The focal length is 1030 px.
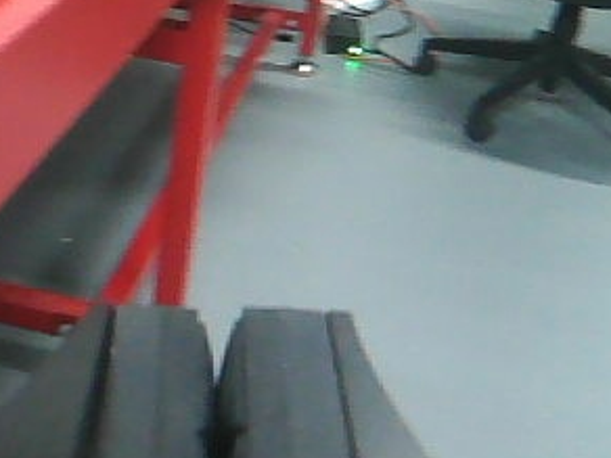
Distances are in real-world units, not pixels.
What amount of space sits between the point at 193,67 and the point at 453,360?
0.725 m

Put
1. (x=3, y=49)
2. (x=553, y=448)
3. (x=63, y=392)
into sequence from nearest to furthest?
(x=63, y=392), (x=3, y=49), (x=553, y=448)

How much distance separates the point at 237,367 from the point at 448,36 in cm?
305.1

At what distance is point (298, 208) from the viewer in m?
2.042

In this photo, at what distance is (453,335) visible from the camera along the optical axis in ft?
5.675

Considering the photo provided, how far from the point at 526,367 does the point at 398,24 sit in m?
1.655

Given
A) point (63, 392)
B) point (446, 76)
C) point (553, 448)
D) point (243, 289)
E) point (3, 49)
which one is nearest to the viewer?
point (63, 392)

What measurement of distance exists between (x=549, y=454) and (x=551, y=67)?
4.288 ft

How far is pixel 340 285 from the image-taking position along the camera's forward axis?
5.965 ft

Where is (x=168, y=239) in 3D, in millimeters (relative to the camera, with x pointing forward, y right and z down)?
(1303, -173, 14)

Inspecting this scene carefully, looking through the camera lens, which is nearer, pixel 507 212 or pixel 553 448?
pixel 553 448

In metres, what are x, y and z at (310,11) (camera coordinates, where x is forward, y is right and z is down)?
(2.605, 0.016, -0.555)

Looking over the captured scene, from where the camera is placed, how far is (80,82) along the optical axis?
2.097 ft

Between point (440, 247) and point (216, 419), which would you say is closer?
point (216, 419)

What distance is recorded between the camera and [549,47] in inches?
101.05

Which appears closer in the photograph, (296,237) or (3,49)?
(3,49)

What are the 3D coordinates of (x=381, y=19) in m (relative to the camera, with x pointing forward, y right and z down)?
(3.118, 0.232, -0.634)

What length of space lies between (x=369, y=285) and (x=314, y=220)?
0.751ft

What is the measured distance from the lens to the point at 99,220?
1843mm

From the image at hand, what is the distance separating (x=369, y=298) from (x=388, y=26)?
58.35 inches

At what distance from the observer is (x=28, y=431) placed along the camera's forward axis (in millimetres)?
87

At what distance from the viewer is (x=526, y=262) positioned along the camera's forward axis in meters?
1.977

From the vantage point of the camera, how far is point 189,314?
0.111 m
